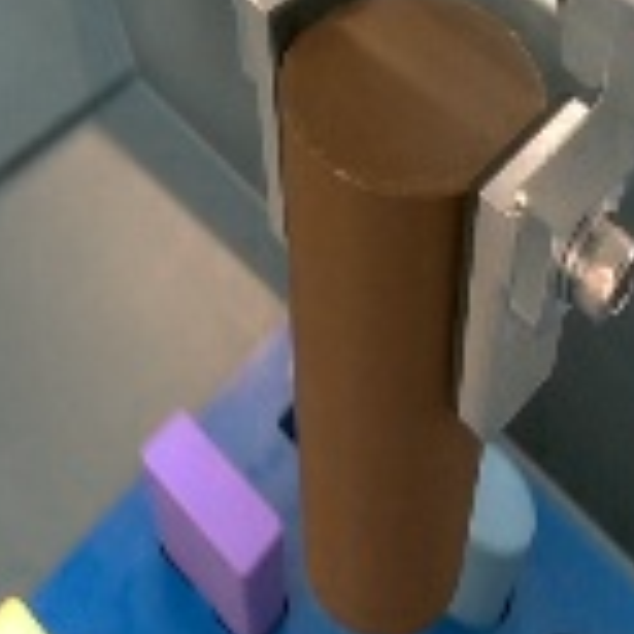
Q: From the camera, how far is the spot at (115, 404) (cm)? Format: JSON
A: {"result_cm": 41.5}
Q: From the camera, how far is the spot at (265, 317) (cm)? Format: JSON
A: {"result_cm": 44.2}
Q: Estimate the camera's range to the spot at (167, 219). I need it in cm. Format: JSON
A: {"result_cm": 47.5}
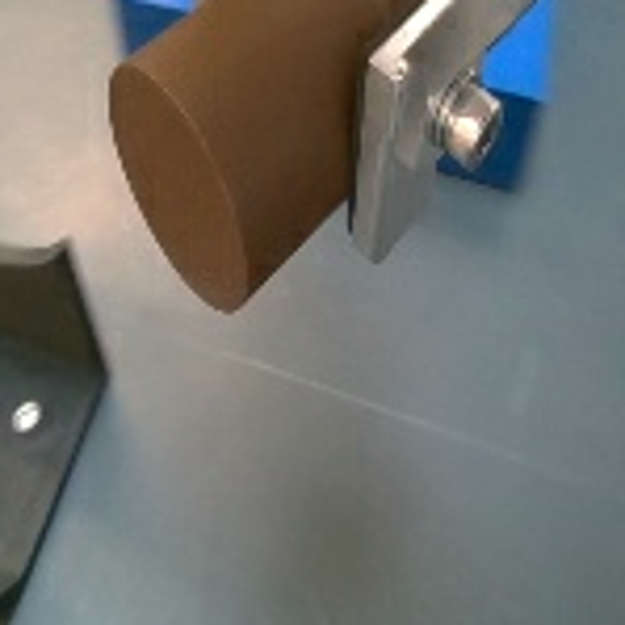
Q: From the camera, how far is the spot at (446, 94) (cm)? Format: JSON
A: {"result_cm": 10.8}
Q: From the camera, how far is the spot at (165, 396) (cm)? Format: JSON
A: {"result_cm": 29.6}
Q: Estimate the camera's range to the spot at (316, 354). I need it in cm. Format: JSON
A: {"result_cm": 30.8}
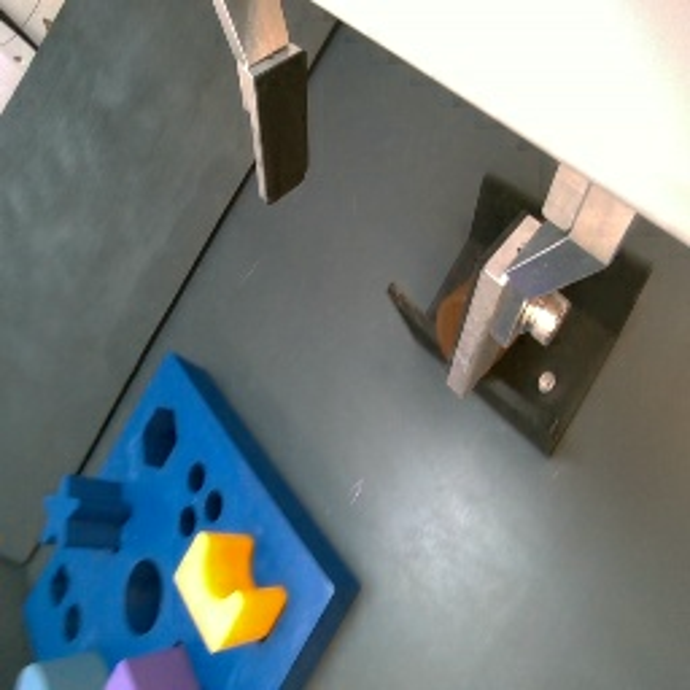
Q: From the camera, how far is the spot at (572, 60) (cm)? Format: JSON
A: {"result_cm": 6.2}
Q: From the camera, how far is the spot at (128, 55) (cm)? Format: JSON
A: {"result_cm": 42.4}
Q: Estimate the camera's range to the spot at (60, 623). I need it in cm. Format: JSON
A: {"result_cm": 36.8}
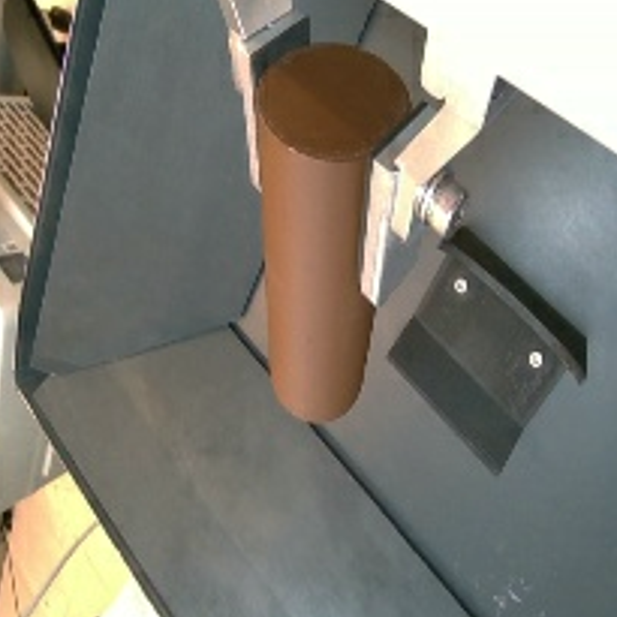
Q: From the camera, how far is the spot at (449, 58) (cm)? Format: JSON
A: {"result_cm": 9.4}
Q: From the camera, how far is the spot at (161, 266) (cm)? Format: JSON
A: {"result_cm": 49.7}
Q: Estimate the camera's range to the spot at (61, 164). I need it in cm. Format: JSON
A: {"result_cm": 45.1}
